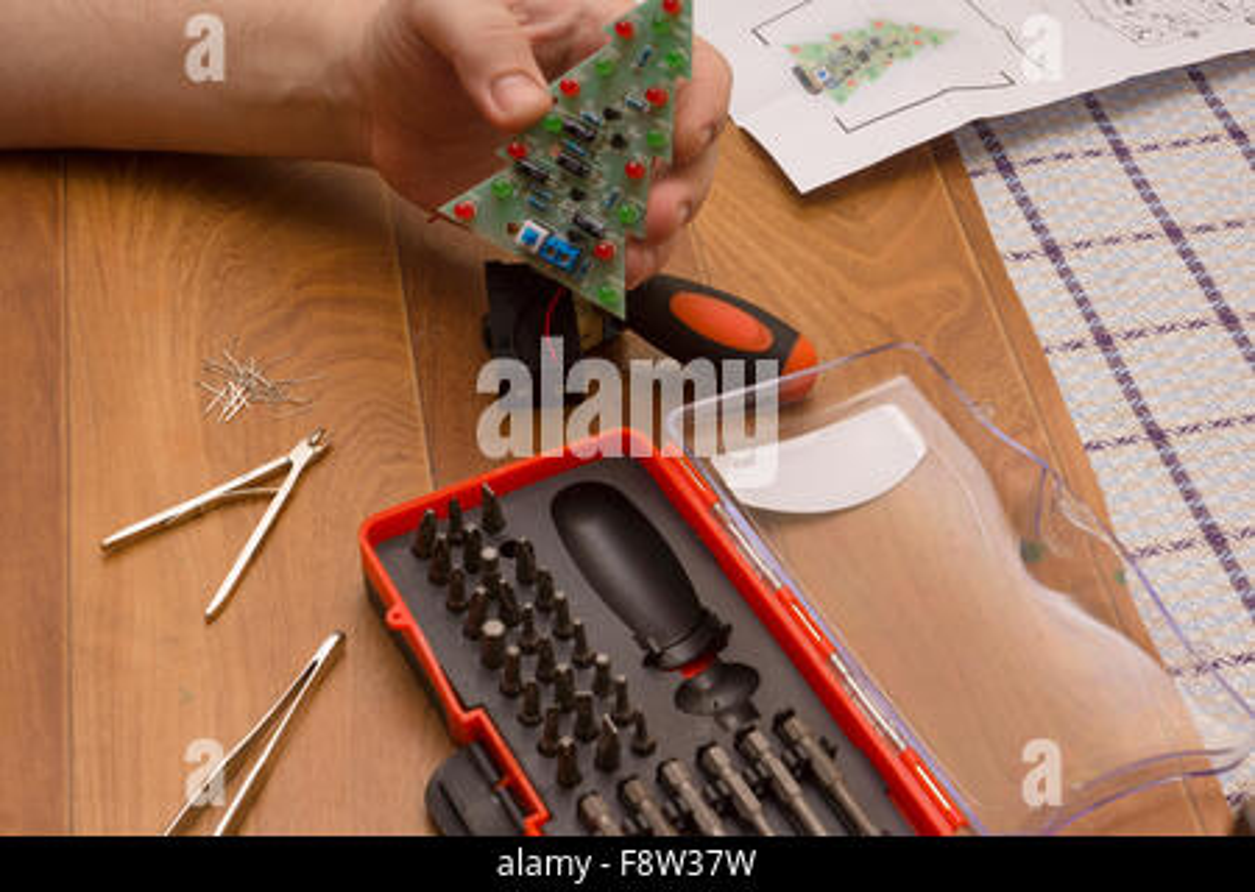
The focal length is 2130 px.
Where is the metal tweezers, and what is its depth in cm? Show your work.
Location: (232, 494)
Edges: (104, 550), (330, 447)
Apparent size = sqrt((330 - 104)^2 + (550 - 447)^2) = 248 px
Real size ≈ 7.2 cm
Distance = focal length * real size / apparent size = 2130 * 7.2 / 248 = 61.8 cm
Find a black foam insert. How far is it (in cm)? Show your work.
Location: (628, 659)
Edges: (405, 536), (907, 826)
Apparent size = sqrt((907 - 405)^2 + (826 - 536)^2) = 580 px
Real size ≈ 15.7 cm
Distance = focal length * real size / apparent size = 2130 * 15.7 / 580 = 57.7 cm
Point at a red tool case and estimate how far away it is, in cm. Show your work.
Location: (734, 570)
Edges: (361, 531), (963, 820)
Apparent size = sqrt((963 - 361)^2 + (820 - 531)^2) = 668 px
Real size ≈ 17.9 cm
Distance = focal length * real size / apparent size = 2130 * 17.9 / 668 = 57.1 cm
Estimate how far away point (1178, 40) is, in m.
0.745
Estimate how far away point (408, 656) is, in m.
0.579
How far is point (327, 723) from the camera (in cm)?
57.2
